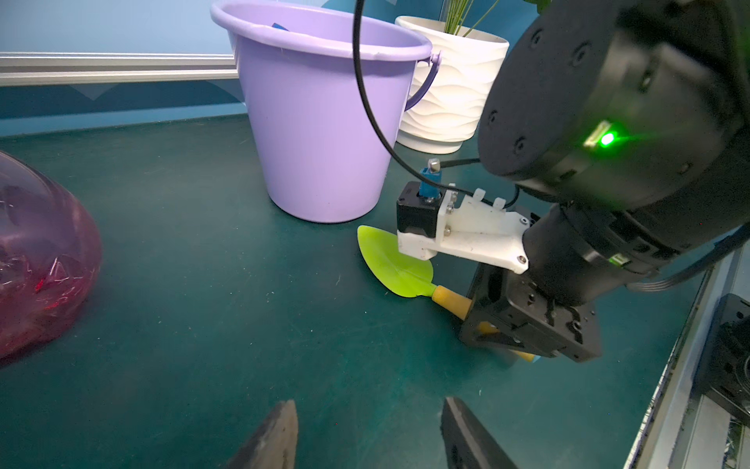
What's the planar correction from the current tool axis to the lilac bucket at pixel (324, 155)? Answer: 4.6 cm to the left and 4.9 cm up
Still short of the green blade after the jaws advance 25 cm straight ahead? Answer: no
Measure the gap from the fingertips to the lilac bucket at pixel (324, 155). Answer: 21.8 cm
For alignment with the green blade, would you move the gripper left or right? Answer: right
